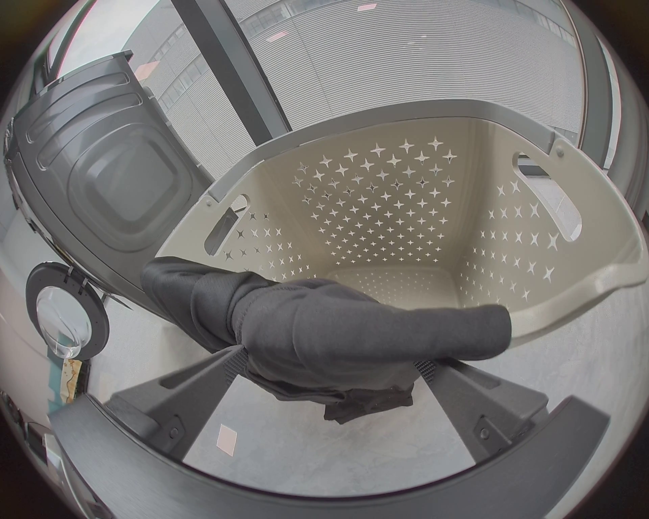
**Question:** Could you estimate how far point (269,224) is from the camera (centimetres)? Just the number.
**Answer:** 30.2

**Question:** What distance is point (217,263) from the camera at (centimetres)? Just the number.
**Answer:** 21.2

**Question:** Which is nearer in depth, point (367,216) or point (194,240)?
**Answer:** point (194,240)

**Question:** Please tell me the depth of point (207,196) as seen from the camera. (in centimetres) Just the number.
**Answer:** 20.0

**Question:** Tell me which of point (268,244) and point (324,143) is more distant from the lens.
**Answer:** point (268,244)

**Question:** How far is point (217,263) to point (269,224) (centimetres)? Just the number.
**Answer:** 12.2

